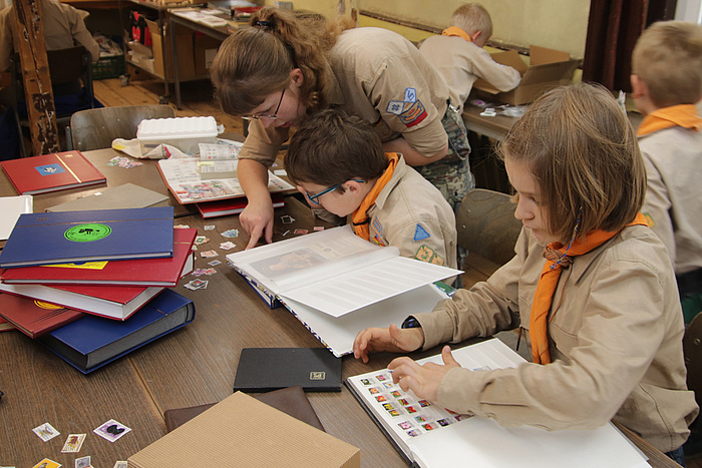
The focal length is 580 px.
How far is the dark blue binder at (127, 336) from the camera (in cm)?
113.8
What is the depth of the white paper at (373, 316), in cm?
121.0
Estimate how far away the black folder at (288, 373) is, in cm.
107.2
